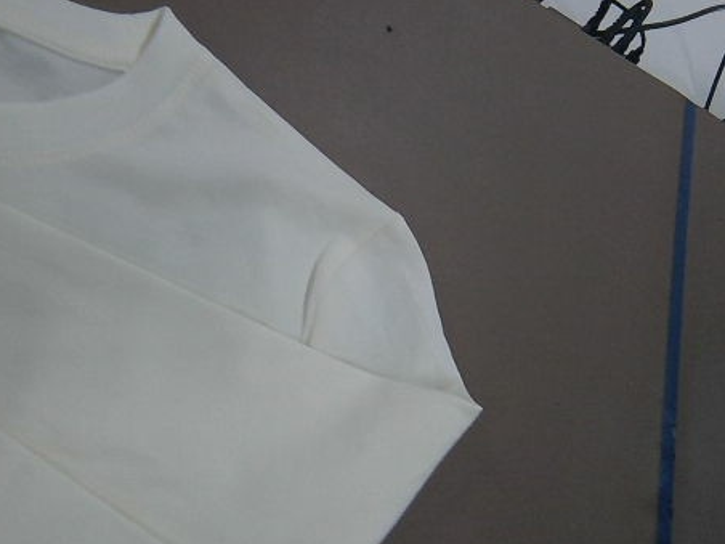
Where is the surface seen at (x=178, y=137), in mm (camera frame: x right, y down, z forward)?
(-80, -58, 324)

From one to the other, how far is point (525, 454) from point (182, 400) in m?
0.168

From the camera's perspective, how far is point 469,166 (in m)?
0.397

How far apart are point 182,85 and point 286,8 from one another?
2.96 inches

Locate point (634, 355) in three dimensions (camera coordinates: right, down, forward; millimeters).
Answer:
(148, 46, 410)

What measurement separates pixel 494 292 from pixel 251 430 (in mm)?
147

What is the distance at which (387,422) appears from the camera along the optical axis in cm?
32.9

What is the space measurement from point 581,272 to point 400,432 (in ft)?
0.488

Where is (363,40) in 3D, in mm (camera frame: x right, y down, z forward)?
(0, -119, 389)

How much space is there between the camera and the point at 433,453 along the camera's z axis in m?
0.335

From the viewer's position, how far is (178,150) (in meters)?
0.322

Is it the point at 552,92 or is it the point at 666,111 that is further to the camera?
the point at 666,111

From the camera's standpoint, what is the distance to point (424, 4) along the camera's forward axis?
0.417 meters

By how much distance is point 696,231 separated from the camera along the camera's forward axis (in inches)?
18.36

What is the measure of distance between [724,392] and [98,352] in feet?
1.140

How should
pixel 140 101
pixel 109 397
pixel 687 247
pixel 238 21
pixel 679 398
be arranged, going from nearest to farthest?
pixel 109 397 < pixel 140 101 < pixel 238 21 < pixel 679 398 < pixel 687 247

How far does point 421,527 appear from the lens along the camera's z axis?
32.1cm

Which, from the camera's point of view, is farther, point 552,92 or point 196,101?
point 552,92

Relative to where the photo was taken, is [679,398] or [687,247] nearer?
[679,398]

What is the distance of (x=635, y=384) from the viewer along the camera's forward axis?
1.327ft

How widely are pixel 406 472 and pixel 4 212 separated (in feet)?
0.642

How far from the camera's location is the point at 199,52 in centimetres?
34.2

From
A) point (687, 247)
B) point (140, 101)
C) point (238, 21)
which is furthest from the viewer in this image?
point (687, 247)
